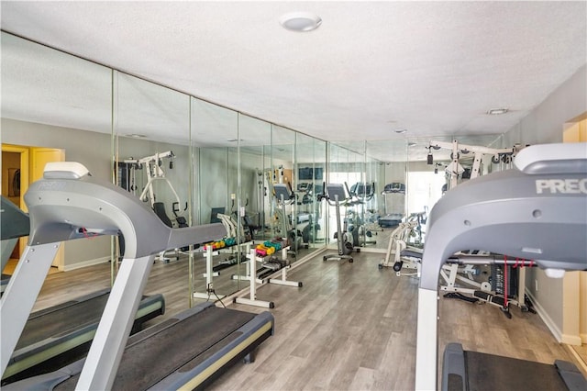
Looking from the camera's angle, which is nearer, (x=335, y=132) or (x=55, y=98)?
(x=55, y=98)

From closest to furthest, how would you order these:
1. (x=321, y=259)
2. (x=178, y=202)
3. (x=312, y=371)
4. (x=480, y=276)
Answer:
(x=312, y=371) < (x=178, y=202) < (x=480, y=276) < (x=321, y=259)

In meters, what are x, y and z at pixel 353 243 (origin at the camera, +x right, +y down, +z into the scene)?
(1.28, 1.03, 7.33)

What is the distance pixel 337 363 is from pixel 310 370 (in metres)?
0.24

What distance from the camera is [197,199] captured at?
3.97 metres

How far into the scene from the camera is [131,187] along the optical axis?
2.91 metres

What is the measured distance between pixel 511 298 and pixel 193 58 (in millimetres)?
4254

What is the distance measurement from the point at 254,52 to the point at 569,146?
1885 millimetres

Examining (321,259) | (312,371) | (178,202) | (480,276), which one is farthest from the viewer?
(321,259)

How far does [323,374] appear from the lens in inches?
99.0

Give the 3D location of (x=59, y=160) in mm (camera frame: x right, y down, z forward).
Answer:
(-1950, -294, 2852)

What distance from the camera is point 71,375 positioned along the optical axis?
6.48ft

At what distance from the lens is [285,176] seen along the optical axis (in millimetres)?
6102

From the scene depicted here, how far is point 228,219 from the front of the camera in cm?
444

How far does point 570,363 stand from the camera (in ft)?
7.14

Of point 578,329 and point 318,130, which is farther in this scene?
point 318,130

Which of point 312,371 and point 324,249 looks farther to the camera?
point 324,249

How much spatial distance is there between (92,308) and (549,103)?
182 inches

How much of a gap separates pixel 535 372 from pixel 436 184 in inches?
205

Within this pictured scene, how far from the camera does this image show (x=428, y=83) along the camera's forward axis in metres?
2.99

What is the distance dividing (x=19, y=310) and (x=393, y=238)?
5041mm

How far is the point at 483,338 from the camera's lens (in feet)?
10.3

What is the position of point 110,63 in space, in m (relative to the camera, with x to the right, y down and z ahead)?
(-1.37, -0.99, 2.57)
